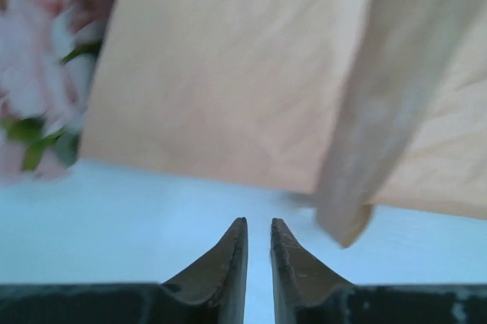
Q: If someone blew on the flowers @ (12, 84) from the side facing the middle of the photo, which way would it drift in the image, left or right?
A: left
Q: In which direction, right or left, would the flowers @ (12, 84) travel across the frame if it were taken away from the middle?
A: left
